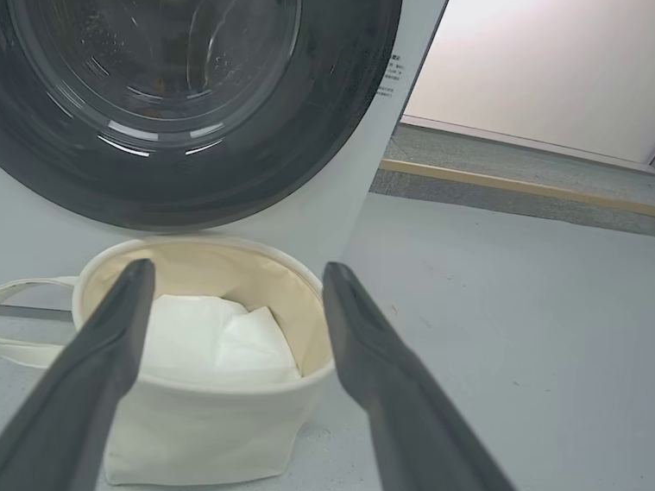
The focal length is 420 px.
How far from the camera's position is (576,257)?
1368 mm

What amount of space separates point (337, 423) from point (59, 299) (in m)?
0.461

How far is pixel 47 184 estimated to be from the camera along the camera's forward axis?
0.433 metres

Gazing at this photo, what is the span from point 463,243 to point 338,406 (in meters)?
0.723

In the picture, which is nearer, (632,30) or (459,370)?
(459,370)

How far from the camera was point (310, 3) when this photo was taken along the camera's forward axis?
423 millimetres

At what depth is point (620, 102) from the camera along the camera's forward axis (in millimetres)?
1754

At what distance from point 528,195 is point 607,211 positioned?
0.299 meters

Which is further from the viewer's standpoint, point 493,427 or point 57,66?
point 493,427

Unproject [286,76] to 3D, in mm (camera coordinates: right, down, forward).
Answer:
(-45, -188, 463)

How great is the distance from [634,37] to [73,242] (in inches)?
75.43

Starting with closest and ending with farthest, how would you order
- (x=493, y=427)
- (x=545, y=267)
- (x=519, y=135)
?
(x=493, y=427), (x=545, y=267), (x=519, y=135)

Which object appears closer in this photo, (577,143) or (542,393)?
(542,393)

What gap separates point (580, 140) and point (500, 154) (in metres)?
0.474

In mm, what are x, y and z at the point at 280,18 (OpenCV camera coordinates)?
(-49, -240, 434)

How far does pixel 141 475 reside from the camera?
45.5 cm

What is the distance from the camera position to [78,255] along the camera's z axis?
21.75 inches

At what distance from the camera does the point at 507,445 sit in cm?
72.3

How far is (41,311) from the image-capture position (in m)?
0.604

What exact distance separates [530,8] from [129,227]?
1553 millimetres

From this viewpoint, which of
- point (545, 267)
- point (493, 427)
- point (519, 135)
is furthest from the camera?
point (519, 135)

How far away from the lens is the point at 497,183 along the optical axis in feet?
4.718

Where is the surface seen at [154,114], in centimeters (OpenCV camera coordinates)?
(-20.7, -15.8, 47.7)
